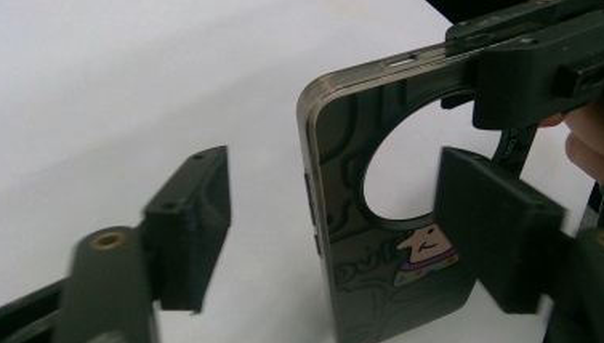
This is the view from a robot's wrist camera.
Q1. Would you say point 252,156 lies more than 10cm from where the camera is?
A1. Yes

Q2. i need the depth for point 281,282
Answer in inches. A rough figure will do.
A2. 9in

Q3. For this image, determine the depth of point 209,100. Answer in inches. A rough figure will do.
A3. 10in

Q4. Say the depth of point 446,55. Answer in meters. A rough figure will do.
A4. 0.10m

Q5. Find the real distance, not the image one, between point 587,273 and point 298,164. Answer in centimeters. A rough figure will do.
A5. 21cm

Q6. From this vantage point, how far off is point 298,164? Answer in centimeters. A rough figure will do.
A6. 27cm

